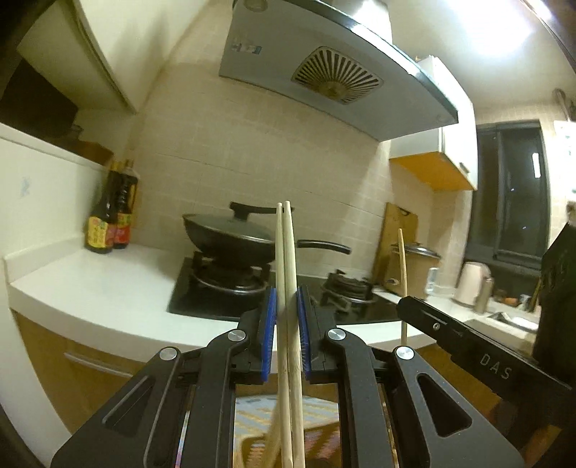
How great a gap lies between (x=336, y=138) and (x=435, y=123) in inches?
19.12

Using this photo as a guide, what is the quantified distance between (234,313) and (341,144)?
914mm

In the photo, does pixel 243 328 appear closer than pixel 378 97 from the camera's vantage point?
Yes

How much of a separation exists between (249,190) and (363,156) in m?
0.62

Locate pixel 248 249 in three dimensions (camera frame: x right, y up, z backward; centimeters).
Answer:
(-9.1, -2.4, -50.5)

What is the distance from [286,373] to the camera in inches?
4.07

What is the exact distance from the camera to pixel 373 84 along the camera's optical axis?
2.093 feet

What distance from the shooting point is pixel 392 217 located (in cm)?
114.0

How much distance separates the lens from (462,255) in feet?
4.03

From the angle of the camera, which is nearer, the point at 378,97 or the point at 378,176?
the point at 378,97

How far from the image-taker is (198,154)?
2.523 feet

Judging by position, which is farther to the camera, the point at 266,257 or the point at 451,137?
the point at 451,137

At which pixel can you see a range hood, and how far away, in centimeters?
(324,68), 63.0 centimeters

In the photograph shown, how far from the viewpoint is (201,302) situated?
16.19 inches

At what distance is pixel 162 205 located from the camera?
745 millimetres

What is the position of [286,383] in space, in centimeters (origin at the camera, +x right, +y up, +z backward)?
(-0.1, -7.7, -10.0)

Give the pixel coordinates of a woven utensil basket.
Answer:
(319, 445)

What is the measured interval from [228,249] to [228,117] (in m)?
0.60

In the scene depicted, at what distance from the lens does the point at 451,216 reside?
116.5cm
